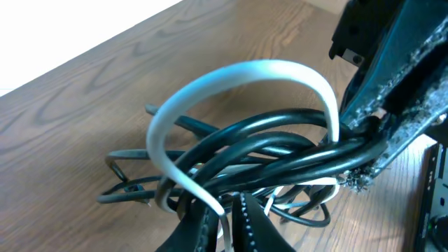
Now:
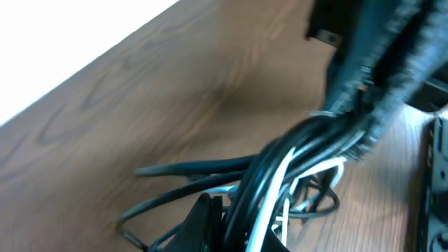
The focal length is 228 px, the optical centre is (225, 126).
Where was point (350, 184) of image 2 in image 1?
[348, 202]
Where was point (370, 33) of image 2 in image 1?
moved
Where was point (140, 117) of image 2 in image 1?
[144, 107]
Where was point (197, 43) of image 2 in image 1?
[209, 39]
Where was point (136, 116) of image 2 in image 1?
[140, 106]
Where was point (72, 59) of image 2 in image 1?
[80, 39]
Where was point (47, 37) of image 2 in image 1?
[58, 13]
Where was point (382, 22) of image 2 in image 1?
moved
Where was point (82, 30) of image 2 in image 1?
[94, 10]
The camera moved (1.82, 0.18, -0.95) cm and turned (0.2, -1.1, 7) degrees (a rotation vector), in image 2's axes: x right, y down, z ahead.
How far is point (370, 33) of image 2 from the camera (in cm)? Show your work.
Same point in image 1: it moved, so can't triangulate
Depth ≈ 9.3 cm
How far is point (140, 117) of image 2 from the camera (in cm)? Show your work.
Same point in image 1: (144, 107)
Lens distortion: small
With the camera's turn undone = (144, 107) rotated by (-0.2, 1.1, -7) degrees = (147, 118)
Parallax in x = 147 - 140 = 7 px, too small to triangulate
Depth ≈ 46.6 cm
